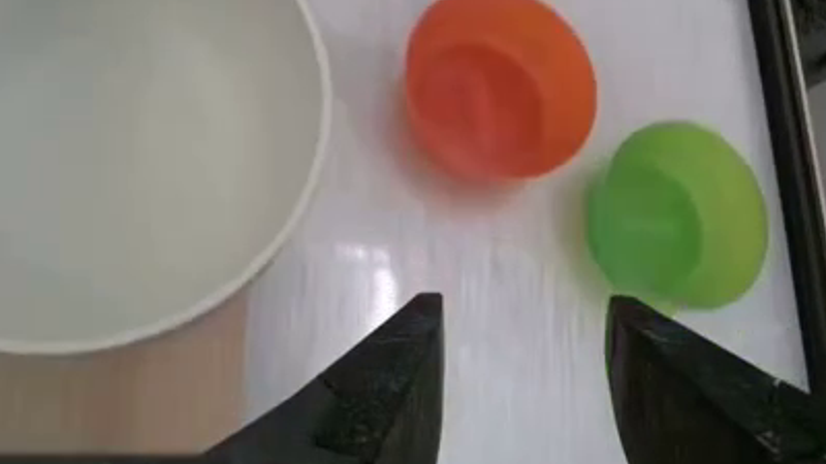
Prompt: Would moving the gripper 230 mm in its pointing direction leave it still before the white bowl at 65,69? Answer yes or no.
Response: no

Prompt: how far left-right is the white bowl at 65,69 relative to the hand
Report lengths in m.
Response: left by 0.161

